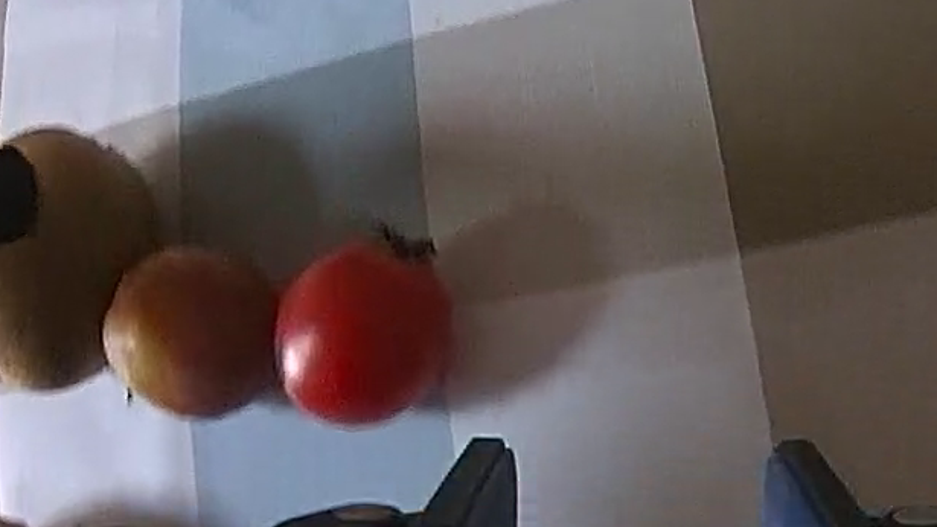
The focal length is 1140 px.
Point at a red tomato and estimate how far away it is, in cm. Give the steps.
Pixel: (364, 334)
Edges: (364, 241), (364, 425)
Size in the image = 425 - 241 = 184 px
True size ≈ 3.6 cm
Depth = focal length * true size / size in the image = 1140 * 3.6 / 184 = 22.3 cm
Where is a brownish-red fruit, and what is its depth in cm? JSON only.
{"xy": [188, 334], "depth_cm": 21.6}
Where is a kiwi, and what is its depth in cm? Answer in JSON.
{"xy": [63, 288], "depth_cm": 22.1}
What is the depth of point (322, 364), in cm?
20.9
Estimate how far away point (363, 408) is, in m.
0.212
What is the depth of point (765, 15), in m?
0.240
